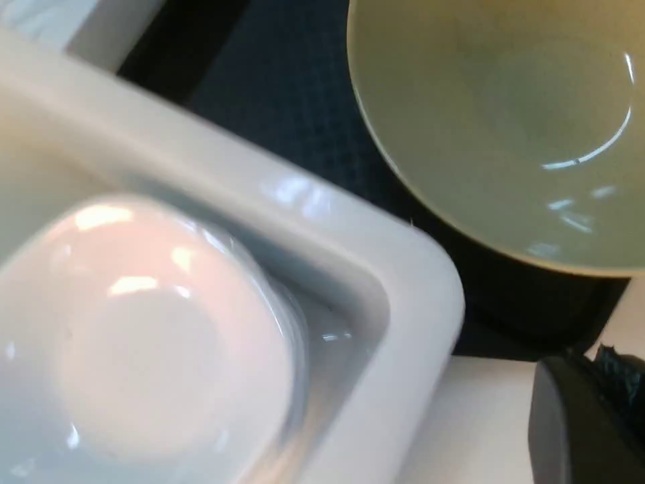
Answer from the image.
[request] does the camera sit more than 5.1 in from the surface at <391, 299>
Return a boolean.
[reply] true
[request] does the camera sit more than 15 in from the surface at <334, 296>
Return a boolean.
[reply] false
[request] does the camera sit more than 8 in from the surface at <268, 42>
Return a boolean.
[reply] true
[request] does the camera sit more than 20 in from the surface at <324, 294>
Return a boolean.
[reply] false
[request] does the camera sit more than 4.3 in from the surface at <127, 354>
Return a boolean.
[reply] true
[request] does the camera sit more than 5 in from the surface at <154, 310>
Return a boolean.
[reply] true
